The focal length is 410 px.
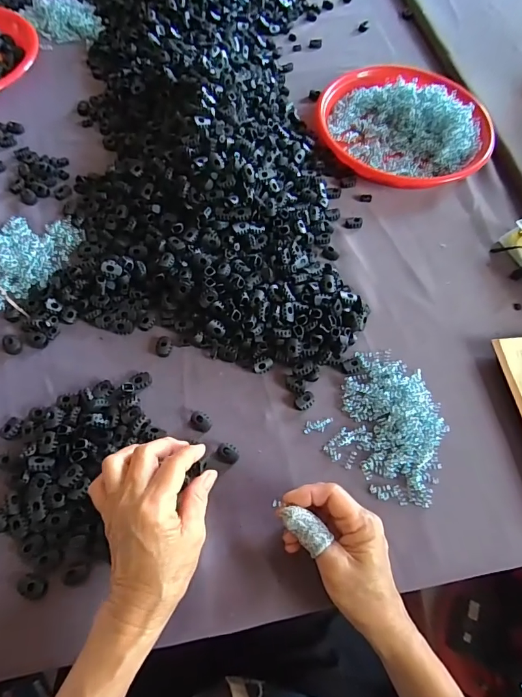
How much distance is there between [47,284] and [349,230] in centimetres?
37.6

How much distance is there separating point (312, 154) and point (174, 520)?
1.685 ft

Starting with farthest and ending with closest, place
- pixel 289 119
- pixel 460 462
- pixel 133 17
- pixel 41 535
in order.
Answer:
pixel 133 17
pixel 289 119
pixel 460 462
pixel 41 535

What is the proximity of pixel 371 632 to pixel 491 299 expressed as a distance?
39.8cm

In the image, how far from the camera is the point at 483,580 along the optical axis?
650 mm

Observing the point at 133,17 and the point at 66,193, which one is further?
the point at 133,17

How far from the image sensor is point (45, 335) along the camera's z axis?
44.7 cm

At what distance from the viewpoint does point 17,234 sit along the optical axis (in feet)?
1.64

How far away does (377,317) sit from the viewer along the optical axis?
480mm

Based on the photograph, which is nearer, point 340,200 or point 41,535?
point 41,535

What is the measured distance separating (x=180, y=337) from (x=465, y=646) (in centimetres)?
65.2

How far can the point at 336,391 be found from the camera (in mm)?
433

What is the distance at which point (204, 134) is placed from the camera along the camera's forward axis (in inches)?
18.92

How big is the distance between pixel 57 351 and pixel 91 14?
0.66 metres

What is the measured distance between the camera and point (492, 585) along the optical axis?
2.135 feet

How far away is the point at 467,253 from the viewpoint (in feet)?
1.76

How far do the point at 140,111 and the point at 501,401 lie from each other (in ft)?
1.99

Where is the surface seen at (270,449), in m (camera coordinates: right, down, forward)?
(0.009, 0.100, 0.406)

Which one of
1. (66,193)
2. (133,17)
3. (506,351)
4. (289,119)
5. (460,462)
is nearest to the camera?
(460,462)

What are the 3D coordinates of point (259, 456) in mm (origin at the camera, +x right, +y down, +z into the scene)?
(-2, 106, 402)

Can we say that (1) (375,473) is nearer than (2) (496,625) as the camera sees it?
Yes

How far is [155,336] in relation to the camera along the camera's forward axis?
453mm

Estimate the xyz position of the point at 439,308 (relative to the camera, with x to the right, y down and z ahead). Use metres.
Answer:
(0.217, -0.049, 0.494)
